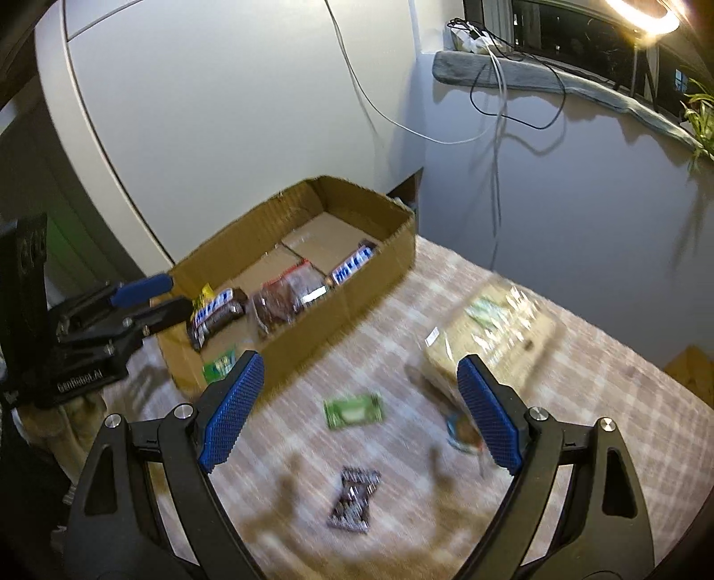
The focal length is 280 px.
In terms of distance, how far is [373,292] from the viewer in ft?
0.842

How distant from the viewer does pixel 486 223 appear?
676mm

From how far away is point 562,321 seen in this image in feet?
0.713

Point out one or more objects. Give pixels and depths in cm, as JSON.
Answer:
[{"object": "green packet", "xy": [354, 410], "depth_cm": 20.1}, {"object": "small blue-rimmed sweet", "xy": [464, 430], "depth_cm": 16.8}, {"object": "dark wrapped bar", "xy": [354, 499], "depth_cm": 15.0}]

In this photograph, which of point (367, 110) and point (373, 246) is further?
point (367, 110)

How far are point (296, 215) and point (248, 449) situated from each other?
28.1 centimetres

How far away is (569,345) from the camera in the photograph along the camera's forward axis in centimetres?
19.9

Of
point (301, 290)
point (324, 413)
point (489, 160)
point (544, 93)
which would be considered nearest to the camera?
point (324, 413)

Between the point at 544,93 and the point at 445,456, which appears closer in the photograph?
the point at 445,456

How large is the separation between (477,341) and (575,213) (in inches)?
20.84

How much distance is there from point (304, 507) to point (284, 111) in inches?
18.40

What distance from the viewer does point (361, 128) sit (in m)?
0.470

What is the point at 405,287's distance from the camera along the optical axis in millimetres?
276

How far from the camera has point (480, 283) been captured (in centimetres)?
26.5

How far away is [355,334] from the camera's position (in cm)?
25.0

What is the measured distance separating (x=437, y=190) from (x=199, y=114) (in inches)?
24.90

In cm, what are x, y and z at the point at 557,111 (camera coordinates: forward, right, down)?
(35.3, 38.9, -33.4)

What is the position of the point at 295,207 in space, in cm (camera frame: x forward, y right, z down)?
(34.7, -8.3, -9.7)
